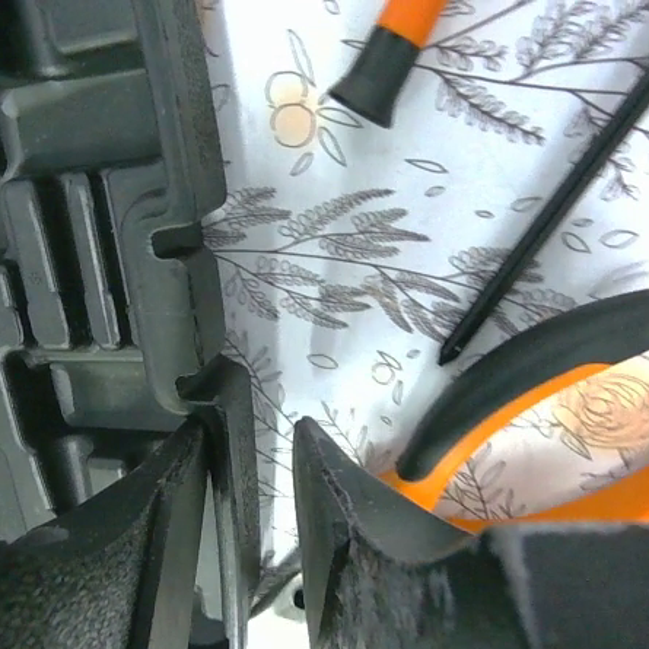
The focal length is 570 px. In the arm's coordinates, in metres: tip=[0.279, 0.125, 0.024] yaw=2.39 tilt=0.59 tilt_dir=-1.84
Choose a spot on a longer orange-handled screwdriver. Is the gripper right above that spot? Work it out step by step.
Longer orange-handled screwdriver: pixel (369, 88)
Spot straight below the gripper: (250, 427)
Offset right in the image ≈ 0.025 m
Offset up in the image ≈ 0.081 m
Image right, in the arm's axes = (cos(yaw), sin(yaw)) = (cos(2.39), sin(2.39)) = (-0.731, 0.683)
Image up, in the arm's axes = (-sin(yaw), cos(yaw)) = (-0.683, -0.731)
Move = offset right × image right + offset up × image up = 0.025 × (-0.731, 0.683) + 0.081 × (-0.683, -0.731) = (-0.074, -0.042) m
New position = tip + move = (0.279, 0.125) + (-0.074, -0.042) = (0.205, 0.083) m
Length of the move = √((-0.074)² + (-0.042)²) = 0.085 m
Lined up (within 0.02 m)? 0.085 ≥ 0.02, so no
